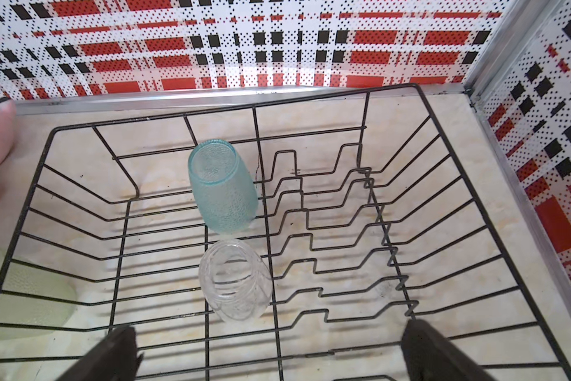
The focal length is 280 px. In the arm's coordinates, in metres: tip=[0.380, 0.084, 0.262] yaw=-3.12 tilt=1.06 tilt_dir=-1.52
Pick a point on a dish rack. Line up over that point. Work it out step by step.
Dish rack: pixel (373, 236)
Where the gripper would land: (281, 372)
Offset right in the picture ≈ 0.126 m
Offset up in the picture ≈ 0.140 m
Picture right, in the arm's axes = (cos(yaw), sin(yaw)) = (cos(-3.12), sin(-3.12)) = (-1.000, -0.022)
Picture up, in the arm's axes = (-sin(yaw), cos(yaw)) = (0.022, -1.000)
Move = offset right · picture right + offset up · picture up = 0.126 · (-1.000, -0.022) + 0.140 · (0.022, -1.000) = (-0.123, -0.143) m
Goal = tip + move = (0.380, 0.084) + (-0.123, -0.143) = (0.257, -0.059) m
Length of the move = √((-0.123)² + (-0.143)²) = 0.189 m
Lined up before moving (within 0.02 m)? 0.189 ≥ 0.02, so no
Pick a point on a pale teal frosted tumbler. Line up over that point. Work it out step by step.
Pale teal frosted tumbler: pixel (225, 194)
Where the gripper would land: (281, 372)
Offset right in the picture ≈ -0.051 m
Offset up in the picture ≈ 0.144 m
Picture right, in the arm's axes = (cos(yaw), sin(yaw)) = (cos(-3.12), sin(-3.12)) = (-1.000, -0.022)
Picture up, in the arm's axes = (-sin(yaw), cos(yaw)) = (0.022, -1.000)
Move = offset right · picture right + offset up · picture up = -0.051 · (-1.000, -0.022) + 0.144 · (0.022, -1.000) = (0.054, -0.143) m
Goal = tip + move = (0.380, 0.084) + (0.054, -0.143) = (0.434, -0.059) m
Length of the move = √(0.054² + (-0.143)²) = 0.153 m
Lined up before moving (within 0.02 m)? 0.153 ≥ 0.02, so no
